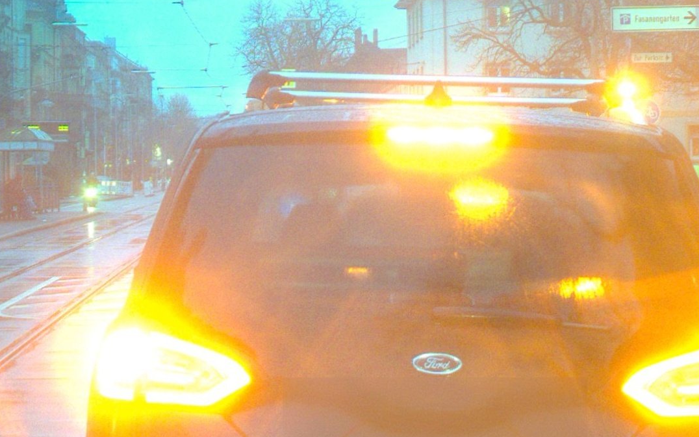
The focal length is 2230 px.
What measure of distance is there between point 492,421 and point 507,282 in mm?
324

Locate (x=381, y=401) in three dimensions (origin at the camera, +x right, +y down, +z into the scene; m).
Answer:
(0.07, 0.42, 5.18)

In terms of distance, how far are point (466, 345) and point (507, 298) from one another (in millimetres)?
165

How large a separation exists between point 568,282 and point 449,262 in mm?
287

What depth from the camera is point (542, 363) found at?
516 cm

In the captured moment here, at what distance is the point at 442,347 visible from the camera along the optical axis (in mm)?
5155

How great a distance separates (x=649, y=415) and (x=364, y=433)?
668mm

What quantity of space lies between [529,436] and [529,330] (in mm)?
245

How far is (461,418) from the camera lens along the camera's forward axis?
5.17 metres

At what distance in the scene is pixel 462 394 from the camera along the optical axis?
519 centimetres

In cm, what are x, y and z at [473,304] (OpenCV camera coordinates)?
(29, 20, 523)

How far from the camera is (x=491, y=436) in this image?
5.16 metres

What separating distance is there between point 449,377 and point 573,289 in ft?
1.17

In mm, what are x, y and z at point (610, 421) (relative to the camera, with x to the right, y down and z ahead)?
(603, 466, 5127)

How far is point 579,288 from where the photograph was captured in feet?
16.9

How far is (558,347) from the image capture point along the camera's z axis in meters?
5.12

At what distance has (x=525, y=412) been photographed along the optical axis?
5.16m

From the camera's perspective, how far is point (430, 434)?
203 inches
